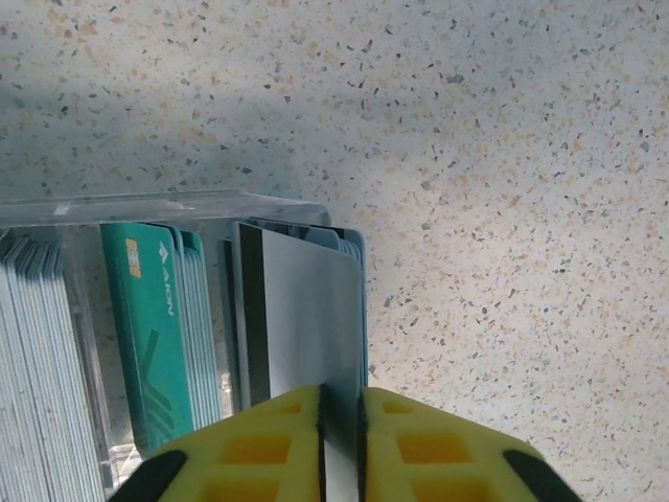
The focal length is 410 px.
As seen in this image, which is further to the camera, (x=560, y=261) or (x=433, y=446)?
(x=560, y=261)

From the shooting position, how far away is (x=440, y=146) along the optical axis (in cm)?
17.1

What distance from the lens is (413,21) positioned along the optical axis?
0.521 ft

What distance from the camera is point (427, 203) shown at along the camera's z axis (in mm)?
175

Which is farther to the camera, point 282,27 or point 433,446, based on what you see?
point 282,27

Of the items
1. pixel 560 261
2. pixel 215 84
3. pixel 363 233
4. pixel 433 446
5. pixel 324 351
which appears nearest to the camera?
pixel 433 446

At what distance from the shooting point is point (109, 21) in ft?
0.46

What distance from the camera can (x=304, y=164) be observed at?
16.1 centimetres

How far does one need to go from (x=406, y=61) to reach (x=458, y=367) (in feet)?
0.45

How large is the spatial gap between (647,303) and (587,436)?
78mm

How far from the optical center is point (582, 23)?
17.3 cm

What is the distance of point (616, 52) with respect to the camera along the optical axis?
0.586 ft

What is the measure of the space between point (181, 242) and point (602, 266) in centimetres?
19.7

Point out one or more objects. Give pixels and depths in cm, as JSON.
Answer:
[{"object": "grey card", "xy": [308, 315], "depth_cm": 9.6}]

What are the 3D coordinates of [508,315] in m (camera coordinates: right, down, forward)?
(0.082, 0.029, 0.194)

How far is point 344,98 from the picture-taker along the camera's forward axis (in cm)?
15.9

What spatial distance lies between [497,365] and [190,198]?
15.9 centimetres

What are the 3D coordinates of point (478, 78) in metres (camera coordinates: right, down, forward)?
(0.059, -0.073, 0.168)
